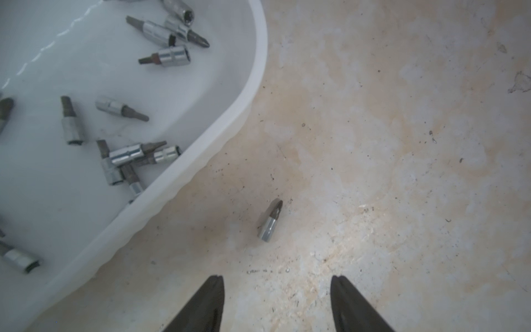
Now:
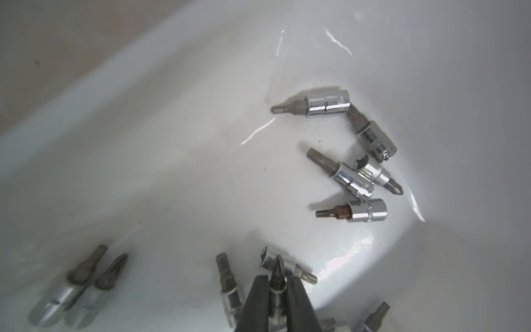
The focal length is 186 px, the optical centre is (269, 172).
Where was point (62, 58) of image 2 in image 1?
out of view
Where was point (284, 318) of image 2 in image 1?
on the gripper
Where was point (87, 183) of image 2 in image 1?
out of view
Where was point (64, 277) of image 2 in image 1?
out of view
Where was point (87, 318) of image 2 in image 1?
out of view
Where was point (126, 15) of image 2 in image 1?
out of view
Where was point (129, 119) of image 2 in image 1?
out of view
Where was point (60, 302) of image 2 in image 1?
out of view
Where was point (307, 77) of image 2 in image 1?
out of view
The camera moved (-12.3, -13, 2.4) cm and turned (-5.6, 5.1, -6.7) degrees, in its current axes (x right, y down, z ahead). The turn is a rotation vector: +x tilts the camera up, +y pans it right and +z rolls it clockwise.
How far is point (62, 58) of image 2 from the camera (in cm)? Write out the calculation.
Match in image 1: out of view, so can't triangulate
Estimated depth ≈ 7.9 cm
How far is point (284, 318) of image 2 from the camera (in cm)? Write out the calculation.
Match in image 1: it moves with the camera, so can't triangulate
Estimated depth ≈ 6.6 cm
